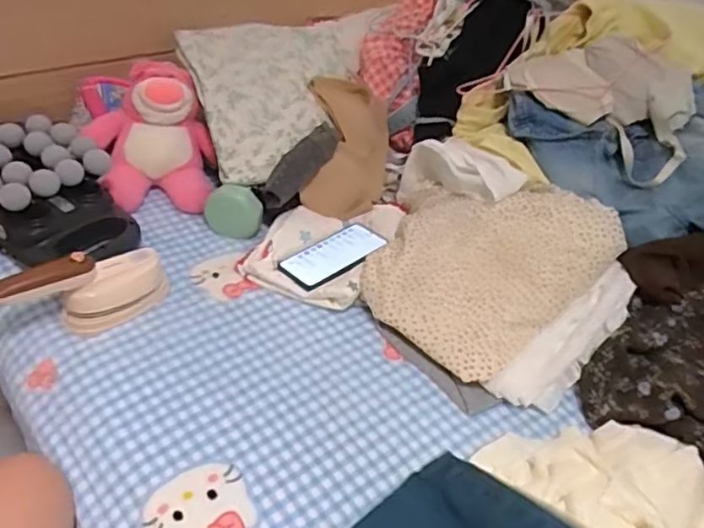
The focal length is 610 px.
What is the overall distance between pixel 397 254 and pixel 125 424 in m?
0.40

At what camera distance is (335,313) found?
0.82m

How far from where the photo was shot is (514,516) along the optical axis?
437mm

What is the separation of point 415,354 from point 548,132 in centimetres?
41.1

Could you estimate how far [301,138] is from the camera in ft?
3.08

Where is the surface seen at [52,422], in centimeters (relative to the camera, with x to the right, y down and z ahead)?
(-32.8, 17.3, 66.5)

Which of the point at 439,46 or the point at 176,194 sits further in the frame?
the point at 439,46

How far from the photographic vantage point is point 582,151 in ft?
3.00

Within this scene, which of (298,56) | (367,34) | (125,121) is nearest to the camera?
(125,121)

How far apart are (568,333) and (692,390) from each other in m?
0.16

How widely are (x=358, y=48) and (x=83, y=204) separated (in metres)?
0.61

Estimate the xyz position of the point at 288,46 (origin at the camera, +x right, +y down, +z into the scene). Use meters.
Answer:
(-0.108, -0.369, 1.031)

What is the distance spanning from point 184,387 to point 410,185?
1.529 feet

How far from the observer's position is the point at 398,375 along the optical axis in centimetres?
75.8

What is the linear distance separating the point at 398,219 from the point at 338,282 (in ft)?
0.58

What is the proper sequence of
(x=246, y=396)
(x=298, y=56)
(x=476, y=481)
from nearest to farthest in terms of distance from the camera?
(x=476, y=481) < (x=246, y=396) < (x=298, y=56)

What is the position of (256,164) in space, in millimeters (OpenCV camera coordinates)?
(-145, -151, 918)

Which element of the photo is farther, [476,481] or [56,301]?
[56,301]

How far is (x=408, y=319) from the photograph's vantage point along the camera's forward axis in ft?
2.54

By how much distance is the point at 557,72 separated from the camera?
0.96m

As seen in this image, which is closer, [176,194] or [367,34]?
[176,194]

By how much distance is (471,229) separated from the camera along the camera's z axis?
2.683ft

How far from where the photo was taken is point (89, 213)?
82.7 cm
